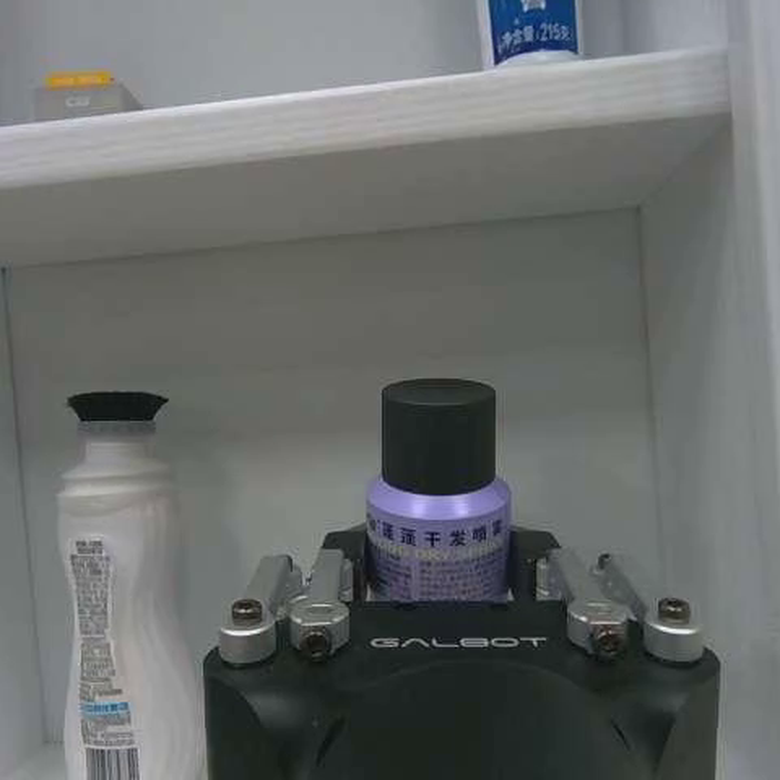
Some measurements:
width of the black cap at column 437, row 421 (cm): 3
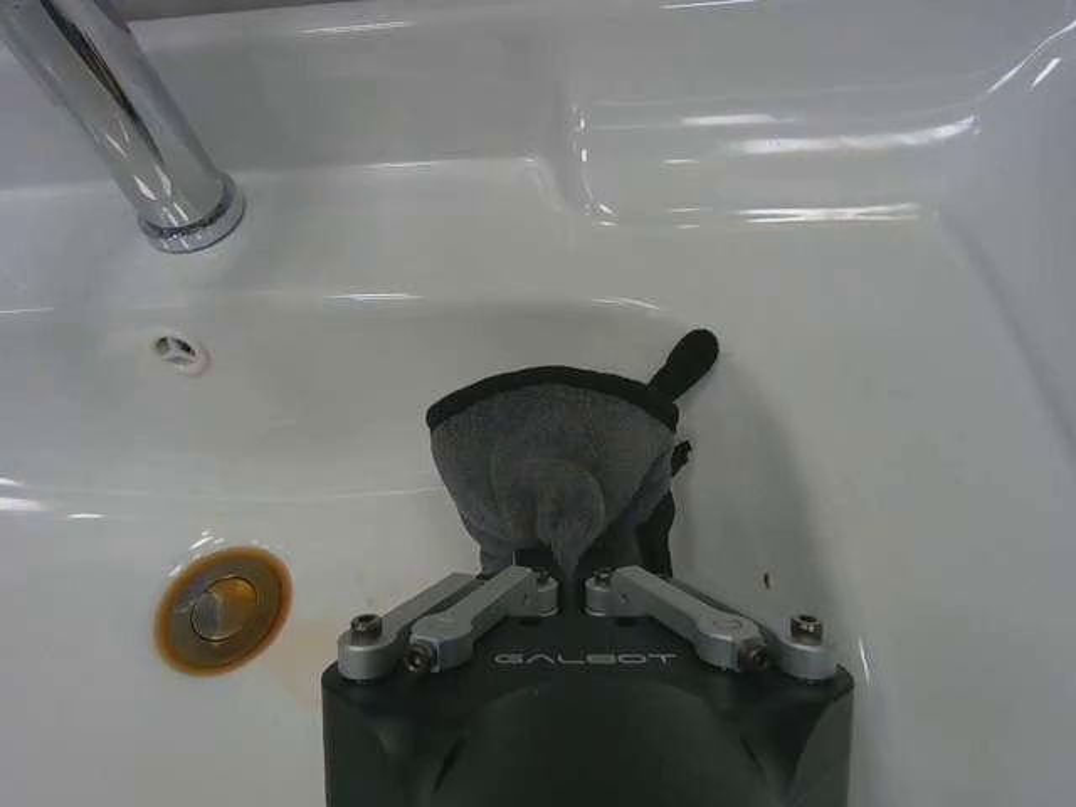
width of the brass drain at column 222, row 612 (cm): 7
